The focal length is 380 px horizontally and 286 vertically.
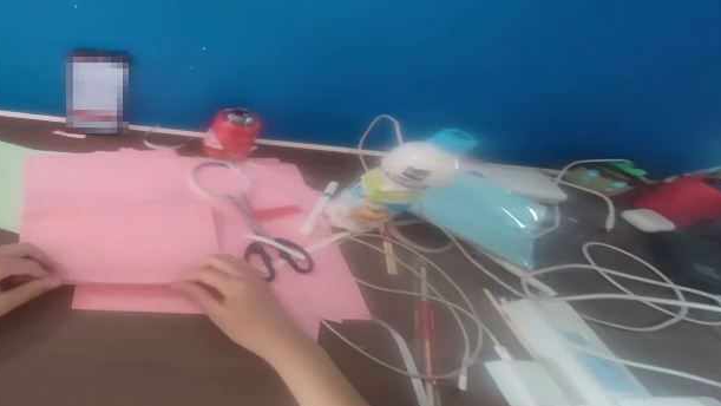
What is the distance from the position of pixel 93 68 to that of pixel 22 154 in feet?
0.594

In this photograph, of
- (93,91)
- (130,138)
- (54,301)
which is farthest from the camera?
(130,138)

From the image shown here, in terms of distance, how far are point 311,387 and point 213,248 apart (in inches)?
6.42

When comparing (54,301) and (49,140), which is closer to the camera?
(54,301)

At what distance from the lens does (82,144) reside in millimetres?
421

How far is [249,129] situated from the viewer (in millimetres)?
495

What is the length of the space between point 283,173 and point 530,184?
1.232 ft

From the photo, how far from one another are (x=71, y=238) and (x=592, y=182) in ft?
2.588

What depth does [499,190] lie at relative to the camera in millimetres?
718

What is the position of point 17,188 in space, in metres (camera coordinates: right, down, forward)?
(-0.358, -0.002, 0.326)

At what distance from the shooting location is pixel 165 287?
358 mm

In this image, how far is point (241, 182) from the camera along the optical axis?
1.665ft

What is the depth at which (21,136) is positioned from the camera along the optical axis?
37.1cm

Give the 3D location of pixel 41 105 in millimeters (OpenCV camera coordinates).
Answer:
(-485, -197, 467)

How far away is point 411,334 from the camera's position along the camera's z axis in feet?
1.608

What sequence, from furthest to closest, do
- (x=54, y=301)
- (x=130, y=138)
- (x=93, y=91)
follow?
1. (x=130, y=138)
2. (x=93, y=91)
3. (x=54, y=301)

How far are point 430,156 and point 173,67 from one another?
0.696 m

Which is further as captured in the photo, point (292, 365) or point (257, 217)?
point (257, 217)

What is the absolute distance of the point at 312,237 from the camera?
0.505 m

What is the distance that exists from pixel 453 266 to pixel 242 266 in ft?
0.926

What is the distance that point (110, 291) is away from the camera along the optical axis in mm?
329

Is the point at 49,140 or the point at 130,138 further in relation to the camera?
the point at 130,138

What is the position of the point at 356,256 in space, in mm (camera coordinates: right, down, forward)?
(-7, 82, 526)
